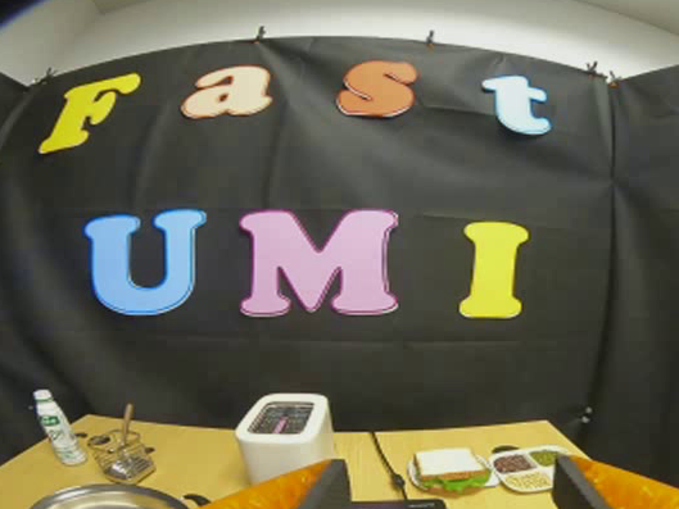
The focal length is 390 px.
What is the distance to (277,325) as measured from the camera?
840 mm

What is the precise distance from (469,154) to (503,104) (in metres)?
0.202

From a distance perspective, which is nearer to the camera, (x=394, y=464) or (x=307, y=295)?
(x=394, y=464)

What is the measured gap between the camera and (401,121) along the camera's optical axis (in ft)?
2.802

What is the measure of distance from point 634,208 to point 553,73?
0.503m

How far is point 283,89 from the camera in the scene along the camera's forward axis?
87.0cm

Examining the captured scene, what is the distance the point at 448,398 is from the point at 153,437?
29.00 inches

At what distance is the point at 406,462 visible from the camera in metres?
0.599

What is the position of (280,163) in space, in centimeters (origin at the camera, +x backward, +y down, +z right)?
(-86.0, -24.0, -14.6)

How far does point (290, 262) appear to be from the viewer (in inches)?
33.11

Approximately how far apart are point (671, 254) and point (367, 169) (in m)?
0.715

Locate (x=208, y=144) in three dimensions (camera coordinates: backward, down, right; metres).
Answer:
(-0.867, -0.320, -0.339)

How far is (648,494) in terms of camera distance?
2.44 inches

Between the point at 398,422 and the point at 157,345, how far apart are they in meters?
0.634

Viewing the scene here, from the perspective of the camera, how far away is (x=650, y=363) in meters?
0.630

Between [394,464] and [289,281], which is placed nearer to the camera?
[394,464]

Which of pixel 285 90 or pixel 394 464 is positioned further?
pixel 285 90

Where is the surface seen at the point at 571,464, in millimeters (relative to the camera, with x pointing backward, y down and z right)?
(-96, 80, 76)

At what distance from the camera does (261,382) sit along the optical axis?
2.746 ft

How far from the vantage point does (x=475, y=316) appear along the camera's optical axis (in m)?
0.827

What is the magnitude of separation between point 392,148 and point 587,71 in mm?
695
